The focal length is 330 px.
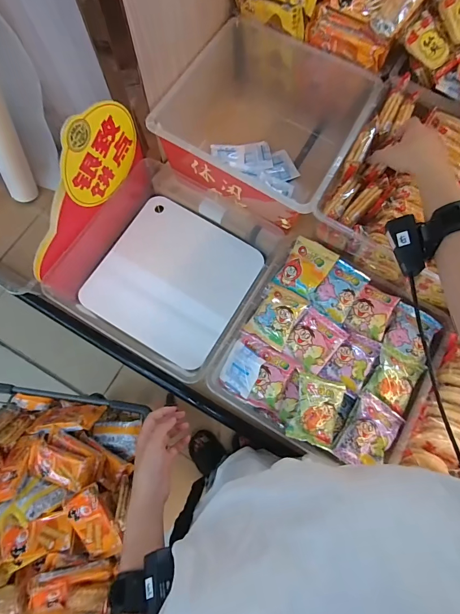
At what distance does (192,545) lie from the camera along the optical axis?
31.7 centimetres

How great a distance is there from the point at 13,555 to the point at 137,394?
80.0cm

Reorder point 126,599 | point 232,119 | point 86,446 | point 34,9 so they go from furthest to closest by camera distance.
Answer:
point 232,119 → point 86,446 → point 34,9 → point 126,599

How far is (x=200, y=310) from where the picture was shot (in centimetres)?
61.3

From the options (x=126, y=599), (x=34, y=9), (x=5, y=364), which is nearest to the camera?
(x=126, y=599)

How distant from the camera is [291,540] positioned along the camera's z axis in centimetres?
23.6

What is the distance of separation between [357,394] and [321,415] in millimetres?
70

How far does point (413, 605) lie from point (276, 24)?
0.763m

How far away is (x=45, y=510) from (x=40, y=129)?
0.695 metres

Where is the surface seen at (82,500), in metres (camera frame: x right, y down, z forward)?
(-0.244, 0.320, 0.551)

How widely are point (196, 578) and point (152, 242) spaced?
20.96 inches

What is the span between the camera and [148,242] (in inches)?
25.41

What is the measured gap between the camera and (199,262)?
0.642 metres

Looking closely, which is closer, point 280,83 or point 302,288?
point 302,288

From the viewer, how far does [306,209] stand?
49.0 cm

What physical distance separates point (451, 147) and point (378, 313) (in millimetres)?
277

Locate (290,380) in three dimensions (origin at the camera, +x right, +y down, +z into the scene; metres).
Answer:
(0.094, 0.115, 0.523)

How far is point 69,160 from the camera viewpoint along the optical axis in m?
0.456

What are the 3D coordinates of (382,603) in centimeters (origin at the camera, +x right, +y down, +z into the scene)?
(7.8, 15.1, 17.0)

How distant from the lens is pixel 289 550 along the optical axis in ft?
0.742

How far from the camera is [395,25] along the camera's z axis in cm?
48.3
